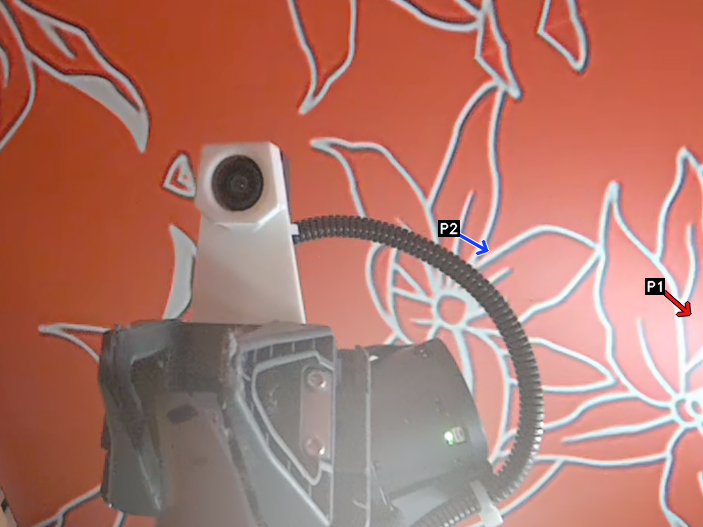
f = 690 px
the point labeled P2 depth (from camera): 70.0 cm
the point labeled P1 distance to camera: 74.7 cm
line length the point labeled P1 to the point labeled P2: 19.7 cm
